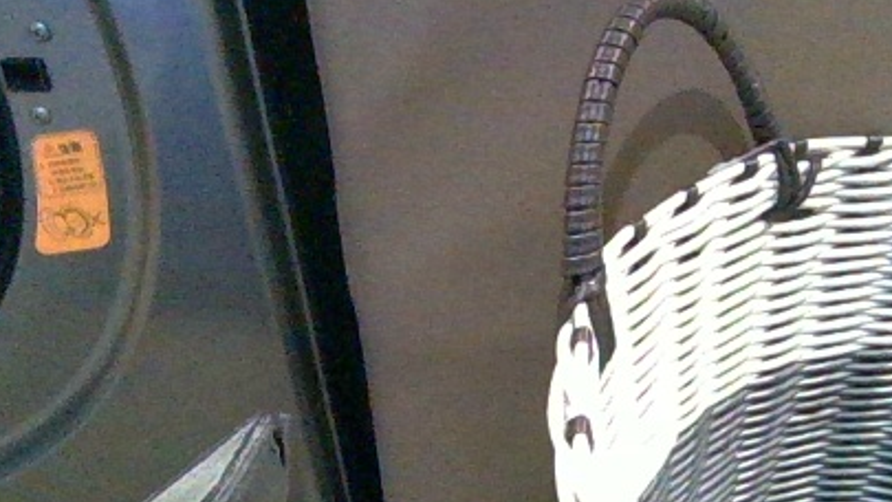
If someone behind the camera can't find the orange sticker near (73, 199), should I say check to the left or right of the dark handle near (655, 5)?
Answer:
left
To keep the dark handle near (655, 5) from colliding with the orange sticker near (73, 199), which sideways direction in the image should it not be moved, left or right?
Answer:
left
